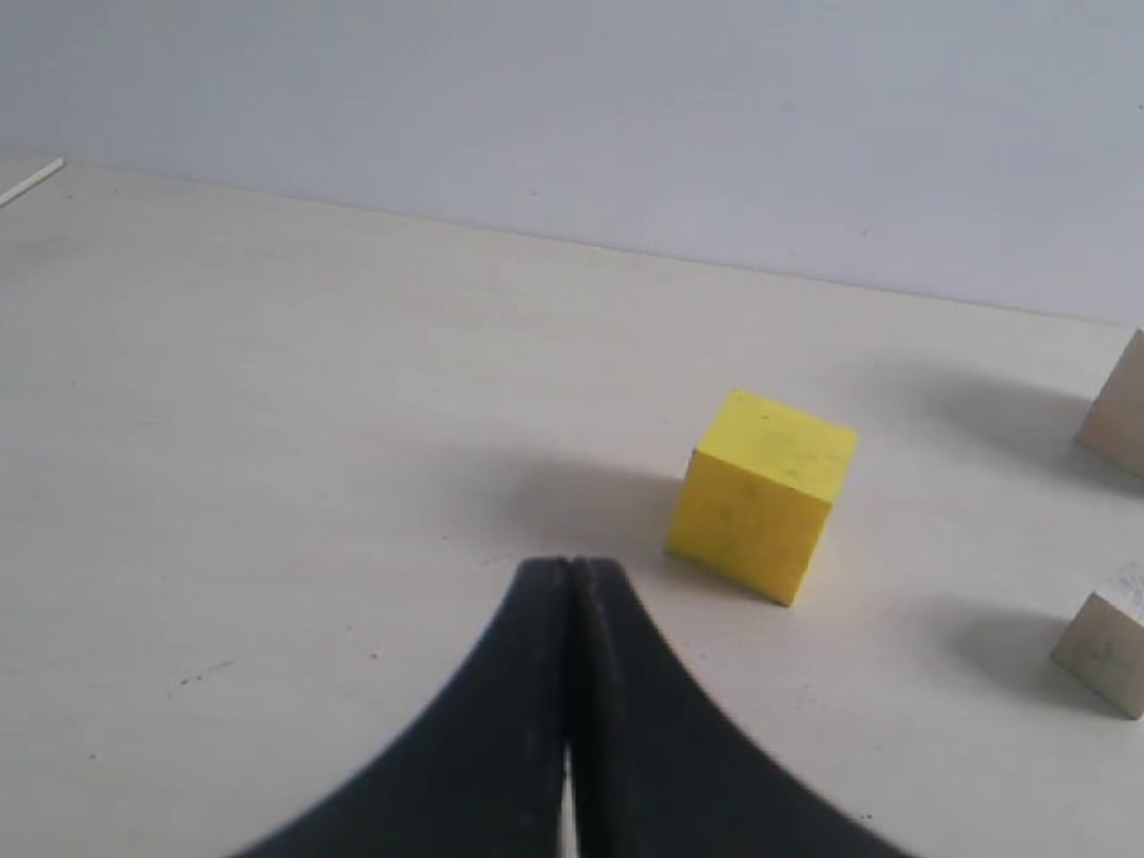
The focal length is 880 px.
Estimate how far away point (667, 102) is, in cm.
61.9
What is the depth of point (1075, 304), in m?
0.70
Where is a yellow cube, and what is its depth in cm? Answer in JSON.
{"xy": [764, 478], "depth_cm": 36.0}
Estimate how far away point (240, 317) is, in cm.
51.6
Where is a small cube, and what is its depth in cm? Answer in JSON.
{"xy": [1098, 651], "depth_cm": 36.9}
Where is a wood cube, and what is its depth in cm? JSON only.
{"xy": [1114, 424], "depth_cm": 52.4}
